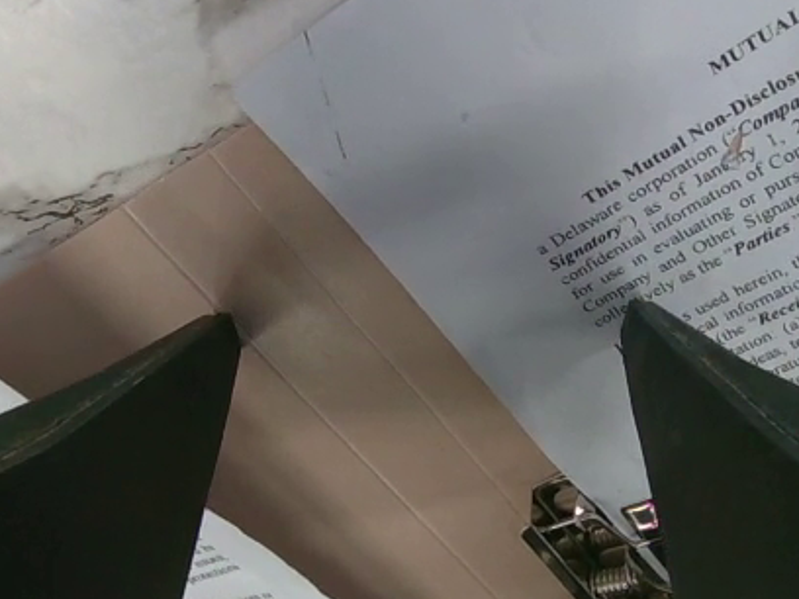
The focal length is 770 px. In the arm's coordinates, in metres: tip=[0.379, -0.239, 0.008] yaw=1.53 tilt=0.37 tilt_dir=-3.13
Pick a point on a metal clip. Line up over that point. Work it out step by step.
Metal clip: at (608, 556)
Spot straight below the gripper: (423, 312)
Error right in the image ~ 0.043 m
Error up in the image ~ -0.071 m
Image right, in the arm's axes = (cos(yaw), sin(yaw)) = (cos(1.53), sin(1.53)) = (0.041, 0.999)
Image up, in the arm's axes = (-sin(yaw), cos(yaw)) = (-0.999, 0.041)
Move = error right * image right + error up * image up = 0.043 * (0.041, 0.999) + (-0.071) * (-0.999, 0.041) = (0.073, 0.040) m
Goal = tip + move = (0.379, -0.239) + (0.073, 0.040) = (0.452, -0.199) m
Distance to move = sqrt(0.073**2 + 0.040**2) = 0.083 m
Lined up already (within 0.02 m)? 0.083 >= 0.02, so no
